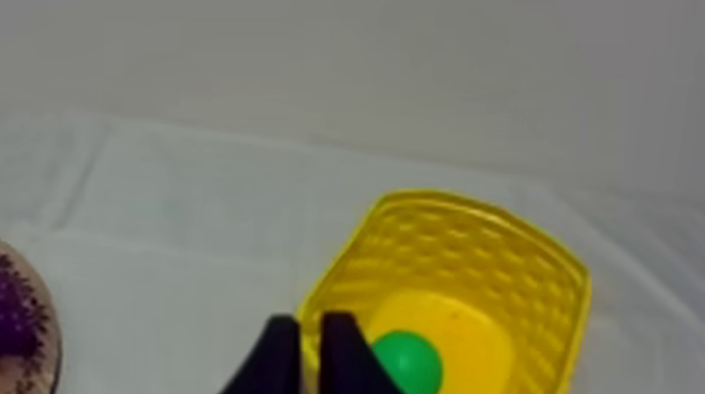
Question: camera to the spot at (700, 288) distance pls
Answer: 25.3 inches

Question: How distant is the spot at (223, 137) from the basket @ (549, 319)?
Answer: 15.4 inches

Question: What is the depth value of the basket @ (549, 319)?
Answer: 20.0 inches

Question: Which sits further from the lens, the spot at (522, 235) or the spot at (223, 137)?
Answer: the spot at (223, 137)

